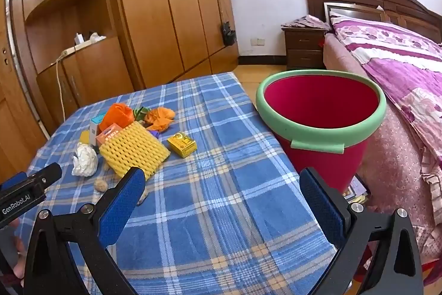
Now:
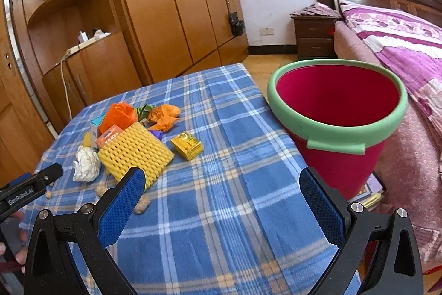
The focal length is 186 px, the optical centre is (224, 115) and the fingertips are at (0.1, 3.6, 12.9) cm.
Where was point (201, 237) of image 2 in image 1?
[196, 224]
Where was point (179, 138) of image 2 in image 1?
[174, 137]
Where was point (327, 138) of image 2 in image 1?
[309, 139]
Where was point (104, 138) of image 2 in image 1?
[104, 135]
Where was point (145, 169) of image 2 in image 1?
[143, 164]
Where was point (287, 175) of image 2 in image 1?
[273, 170]
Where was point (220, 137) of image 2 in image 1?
[212, 137]
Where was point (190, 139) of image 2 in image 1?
[185, 138]
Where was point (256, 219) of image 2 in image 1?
[246, 207]
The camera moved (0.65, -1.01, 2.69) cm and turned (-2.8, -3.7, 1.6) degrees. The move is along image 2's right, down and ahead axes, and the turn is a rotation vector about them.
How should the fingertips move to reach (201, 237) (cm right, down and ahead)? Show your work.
Match in image 1: (196, 224)
Lens distortion: too large to triangulate
Depth by eye ≈ 14.6 cm
Right of the camera ≈ -2.2 cm
Down from the camera ≈ 11.4 cm
Offset = (right, down, depth) - fingertips = (-2.2, 11.4, 14.6) - (0.1, 3.6, 12.9) = (-2.3, 7.8, 1.7) cm
Between the fingers? no
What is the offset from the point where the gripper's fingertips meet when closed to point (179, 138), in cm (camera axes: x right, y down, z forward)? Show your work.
Match in image 1: (174, 137)
Lens distortion: small
Corrected for the turn = (174, 137) rotated by (2.8, 3.7, -1.6) degrees = (187, 129)
Parallax in y = 129 - 138 = -9 px, too small to triangulate
Depth by eye ≈ 25.1 cm
Right of the camera ≈ -6.2 cm
Down from the camera ≈ 3.2 cm
Offset = (right, down, depth) - fingertips = (-6.2, 3.2, 25.1) - (0.1, 3.6, 12.9) = (-6.3, -0.4, 12.2) cm
Between the fingers? no
